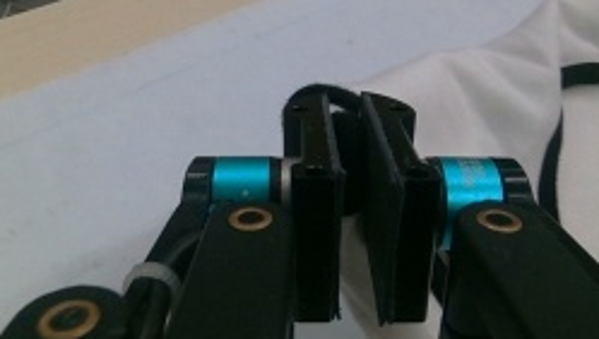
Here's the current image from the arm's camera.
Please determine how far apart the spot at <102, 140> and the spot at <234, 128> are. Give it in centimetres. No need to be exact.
6 centimetres
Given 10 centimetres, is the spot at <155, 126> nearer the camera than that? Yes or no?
no
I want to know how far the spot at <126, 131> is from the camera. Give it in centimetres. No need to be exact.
22 centimetres
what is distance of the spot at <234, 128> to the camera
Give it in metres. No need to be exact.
0.23 metres
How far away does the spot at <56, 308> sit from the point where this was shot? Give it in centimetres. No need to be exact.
6 centimetres
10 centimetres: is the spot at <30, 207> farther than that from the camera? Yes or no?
yes
